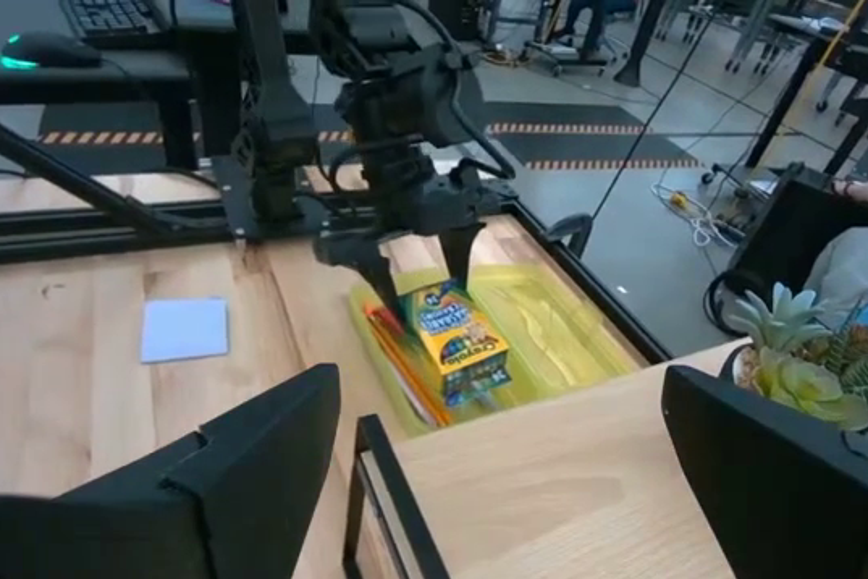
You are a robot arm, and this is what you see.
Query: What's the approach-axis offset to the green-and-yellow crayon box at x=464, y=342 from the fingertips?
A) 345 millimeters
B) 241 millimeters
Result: A
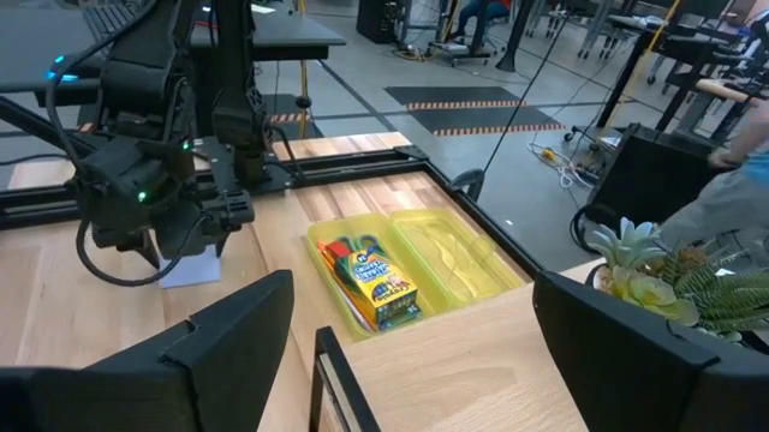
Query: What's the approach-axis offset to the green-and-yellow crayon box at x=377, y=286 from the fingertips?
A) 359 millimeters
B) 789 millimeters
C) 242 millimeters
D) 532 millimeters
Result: A
